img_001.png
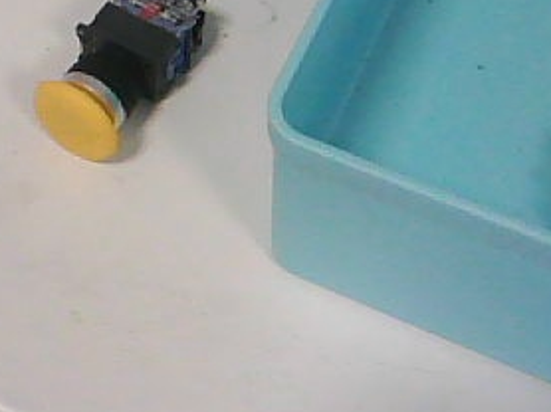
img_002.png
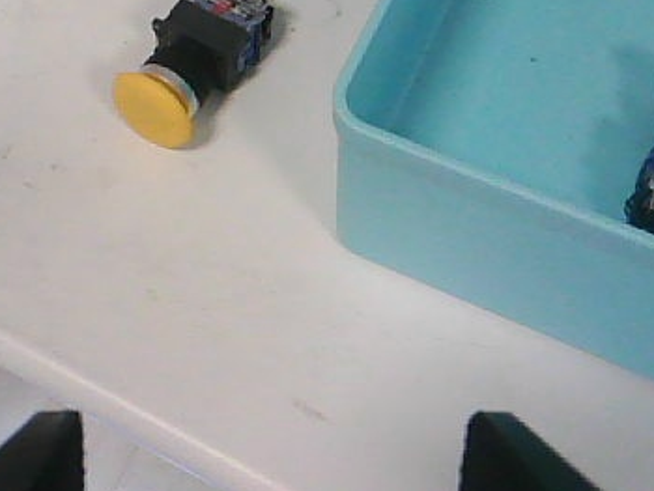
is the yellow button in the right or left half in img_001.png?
left

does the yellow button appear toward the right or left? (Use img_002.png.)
left

